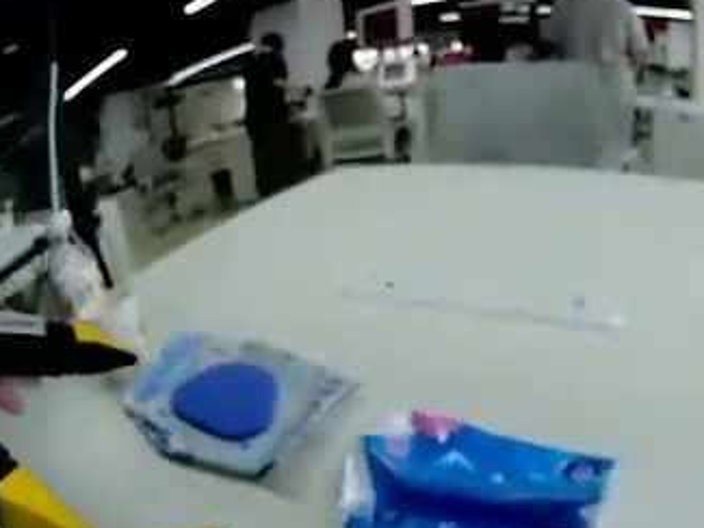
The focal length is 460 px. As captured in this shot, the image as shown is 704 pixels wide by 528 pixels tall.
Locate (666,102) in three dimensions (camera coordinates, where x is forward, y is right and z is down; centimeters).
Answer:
(231.6, 189.6, -114.0)

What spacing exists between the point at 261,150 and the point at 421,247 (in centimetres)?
322.3

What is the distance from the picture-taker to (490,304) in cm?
41.7

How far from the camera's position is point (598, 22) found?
1.958 meters

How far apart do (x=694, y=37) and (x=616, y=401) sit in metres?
5.611

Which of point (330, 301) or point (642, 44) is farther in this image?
point (642, 44)

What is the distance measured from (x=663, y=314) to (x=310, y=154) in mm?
3531

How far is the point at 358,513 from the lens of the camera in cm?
21.3

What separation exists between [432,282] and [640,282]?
219mm

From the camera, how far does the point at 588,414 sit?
26.0 centimetres

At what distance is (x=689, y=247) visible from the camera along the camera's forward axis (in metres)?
0.452

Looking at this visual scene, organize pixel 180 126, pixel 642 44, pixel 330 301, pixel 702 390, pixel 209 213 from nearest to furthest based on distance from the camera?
pixel 702 390 → pixel 330 301 → pixel 642 44 → pixel 209 213 → pixel 180 126

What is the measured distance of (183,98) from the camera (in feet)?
17.574

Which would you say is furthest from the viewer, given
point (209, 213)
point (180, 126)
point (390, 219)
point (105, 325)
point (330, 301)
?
point (180, 126)

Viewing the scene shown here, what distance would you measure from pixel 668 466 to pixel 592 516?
8.6 cm

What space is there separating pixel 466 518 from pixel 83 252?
18.83 inches

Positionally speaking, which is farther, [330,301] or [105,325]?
[330,301]

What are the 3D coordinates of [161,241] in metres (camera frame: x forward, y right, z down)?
(4.094, -1.816, -0.267)

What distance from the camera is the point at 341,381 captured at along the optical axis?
32.6 centimetres

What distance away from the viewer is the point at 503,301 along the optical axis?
415 mm

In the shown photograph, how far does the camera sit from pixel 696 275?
387 mm

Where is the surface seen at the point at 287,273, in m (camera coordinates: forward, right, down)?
(0.587, -0.084, 0.011)

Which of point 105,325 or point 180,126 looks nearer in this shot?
point 105,325
